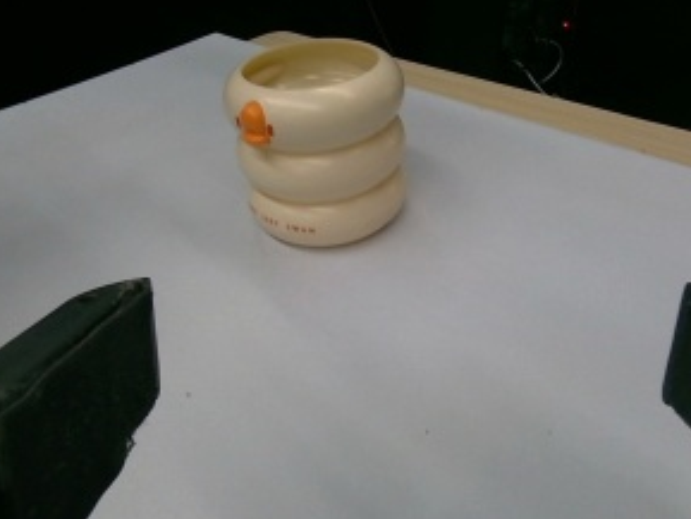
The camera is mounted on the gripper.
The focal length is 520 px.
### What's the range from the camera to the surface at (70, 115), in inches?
20.4

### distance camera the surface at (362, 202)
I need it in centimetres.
30.1

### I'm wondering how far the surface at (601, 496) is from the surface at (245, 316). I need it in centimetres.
18.6

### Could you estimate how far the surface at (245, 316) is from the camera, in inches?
11.2

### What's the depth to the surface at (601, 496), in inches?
7.5

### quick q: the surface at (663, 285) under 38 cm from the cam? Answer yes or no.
Yes

